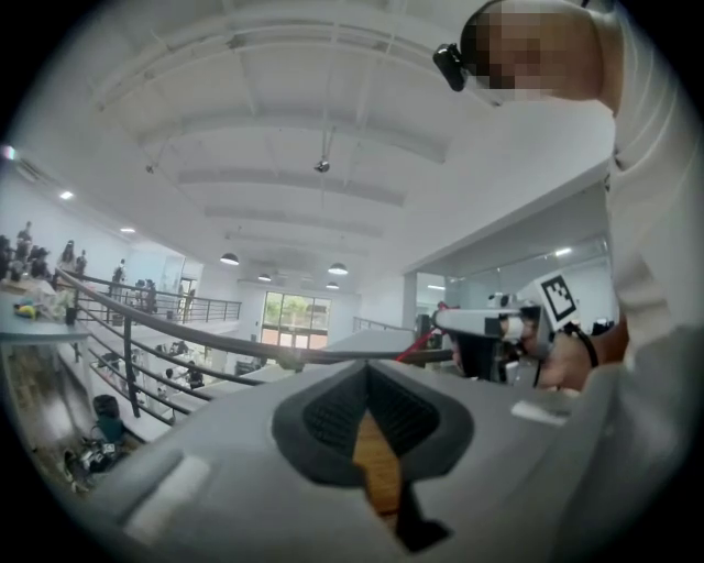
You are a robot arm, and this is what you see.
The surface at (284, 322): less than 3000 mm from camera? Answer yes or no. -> no
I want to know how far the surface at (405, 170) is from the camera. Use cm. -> 283.9 cm
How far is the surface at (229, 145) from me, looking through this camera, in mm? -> 2127 mm
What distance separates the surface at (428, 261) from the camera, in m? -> 2.807 m
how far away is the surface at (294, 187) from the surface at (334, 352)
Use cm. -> 378.0 cm
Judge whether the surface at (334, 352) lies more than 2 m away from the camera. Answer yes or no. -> no
